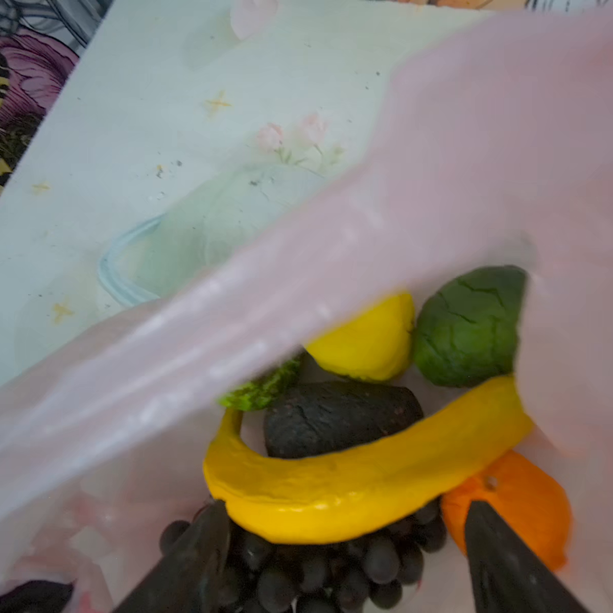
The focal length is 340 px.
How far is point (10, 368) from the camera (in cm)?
29.5
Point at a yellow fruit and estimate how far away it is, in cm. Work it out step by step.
Position in the image: (365, 350)
Edges: (331, 372), (413, 324)
Span in the image = sqrt((413 - 331)^2 + (372 - 324)^2) = 95 px
Physical span ≈ 5.3 cm
Depth = focal length * physical span / span in the image = 340 * 5.3 / 95 = 19.0 cm
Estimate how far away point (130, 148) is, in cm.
32.5
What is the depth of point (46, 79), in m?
0.41
